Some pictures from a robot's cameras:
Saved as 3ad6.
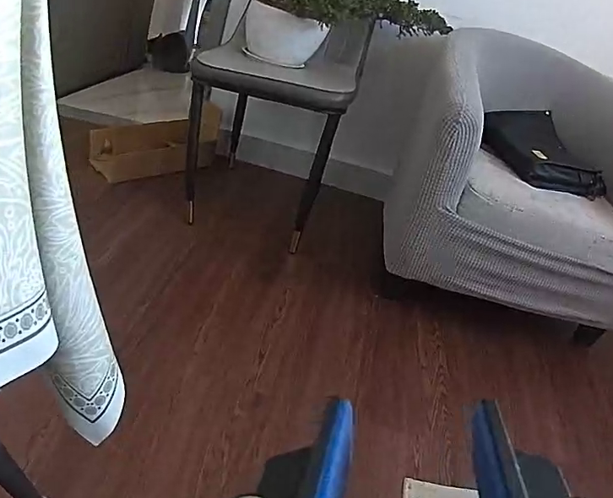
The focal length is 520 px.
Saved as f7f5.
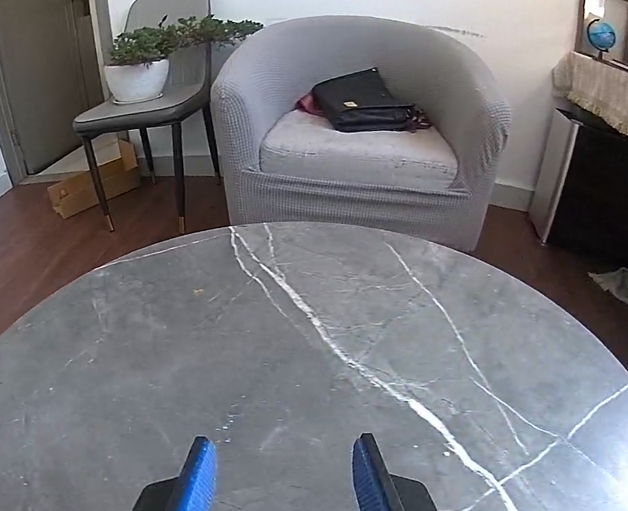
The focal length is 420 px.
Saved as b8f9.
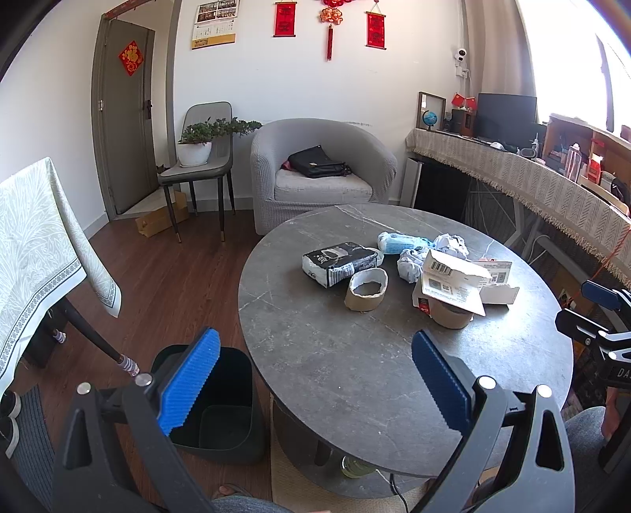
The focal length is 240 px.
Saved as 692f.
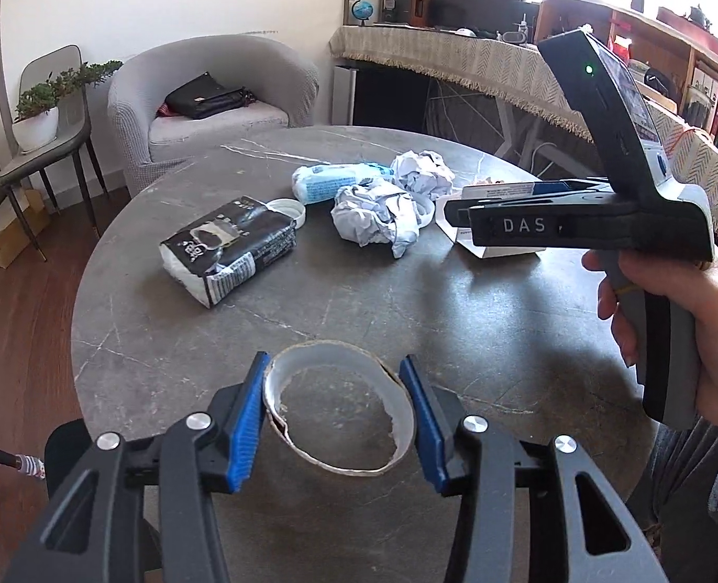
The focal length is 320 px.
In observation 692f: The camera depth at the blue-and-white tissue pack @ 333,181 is 0.7 ft.
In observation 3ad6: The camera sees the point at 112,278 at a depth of 3.7 ft.
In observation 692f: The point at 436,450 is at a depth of 0.2 ft.
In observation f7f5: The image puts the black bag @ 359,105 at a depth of 3.7 ft.
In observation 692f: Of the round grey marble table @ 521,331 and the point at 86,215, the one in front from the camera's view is the round grey marble table @ 521,331.
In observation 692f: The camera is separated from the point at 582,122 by 1.9 ft.
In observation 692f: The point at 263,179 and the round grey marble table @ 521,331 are 0.8 ft apart.
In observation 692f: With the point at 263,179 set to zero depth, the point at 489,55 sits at 1.5 ft.
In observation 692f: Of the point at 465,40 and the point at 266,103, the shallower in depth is the point at 465,40.
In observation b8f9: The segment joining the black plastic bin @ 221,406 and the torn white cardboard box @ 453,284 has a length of 2.2 ft.
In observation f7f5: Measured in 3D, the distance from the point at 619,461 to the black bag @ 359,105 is 3.6 ft.
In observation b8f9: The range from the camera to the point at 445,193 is 4.9 ft.
